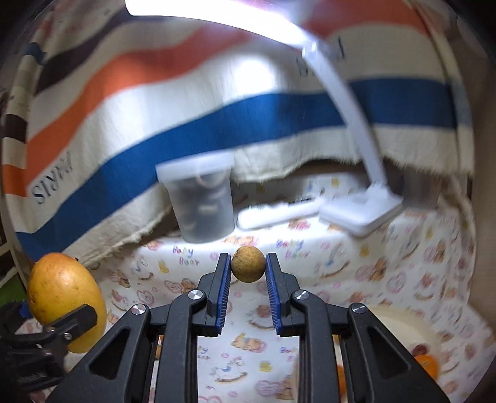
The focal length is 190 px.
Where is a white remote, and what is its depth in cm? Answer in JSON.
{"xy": [279, 211], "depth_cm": 26.3}
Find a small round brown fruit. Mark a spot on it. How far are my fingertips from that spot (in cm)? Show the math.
Where the fingertips would meet: pixel (249, 261), depth ≈ 12.9 cm
Small round brown fruit: pixel (248, 268), depth ≈ 11.2 cm
Ahead = object depth - fingertip depth = 11.2 - 12.9 = -1.7 cm
Right of the fingertips ≈ -0.1 cm
Down from the fingertips ≈ 0.0 cm
Straight-line distance = sqrt(ahead^2 + right^2 + down^2) = sqrt((-1.7)^2 + (-0.1)^2 + 0.0^2) = 1.7 cm
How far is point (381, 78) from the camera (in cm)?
14.4
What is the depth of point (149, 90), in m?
0.205
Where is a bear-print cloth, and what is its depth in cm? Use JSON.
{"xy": [248, 356], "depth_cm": 19.7}
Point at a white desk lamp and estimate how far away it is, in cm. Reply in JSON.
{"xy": [363, 211], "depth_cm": 20.4}
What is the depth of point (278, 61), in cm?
19.7
